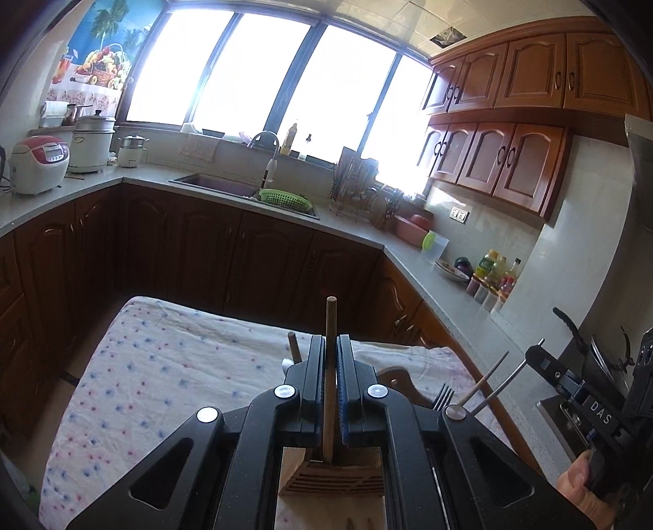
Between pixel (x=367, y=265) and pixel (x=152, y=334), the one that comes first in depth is pixel (x=152, y=334).
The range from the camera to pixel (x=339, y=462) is 0.16 m.
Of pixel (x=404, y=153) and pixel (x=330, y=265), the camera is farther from pixel (x=404, y=153).
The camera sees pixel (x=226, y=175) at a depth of 1.42 m.
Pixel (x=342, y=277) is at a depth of 1.30 m.
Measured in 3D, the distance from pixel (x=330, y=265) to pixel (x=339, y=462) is 1.12 m.
